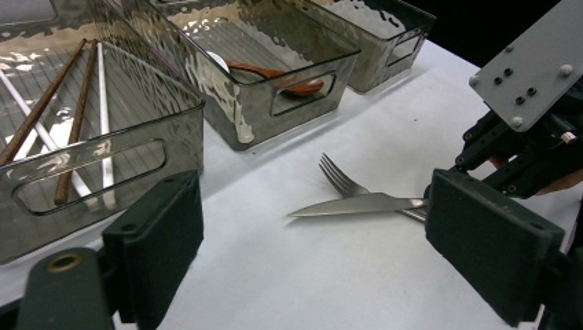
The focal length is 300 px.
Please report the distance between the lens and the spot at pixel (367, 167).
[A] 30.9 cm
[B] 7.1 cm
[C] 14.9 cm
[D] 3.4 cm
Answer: A
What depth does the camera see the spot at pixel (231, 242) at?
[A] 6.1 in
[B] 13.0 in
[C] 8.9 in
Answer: C
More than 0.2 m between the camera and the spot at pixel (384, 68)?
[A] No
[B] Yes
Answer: B
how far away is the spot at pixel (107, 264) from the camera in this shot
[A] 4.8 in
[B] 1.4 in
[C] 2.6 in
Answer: C
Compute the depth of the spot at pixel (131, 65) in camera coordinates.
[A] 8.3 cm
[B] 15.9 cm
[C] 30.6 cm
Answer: C
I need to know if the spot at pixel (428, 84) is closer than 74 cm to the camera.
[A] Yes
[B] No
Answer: A
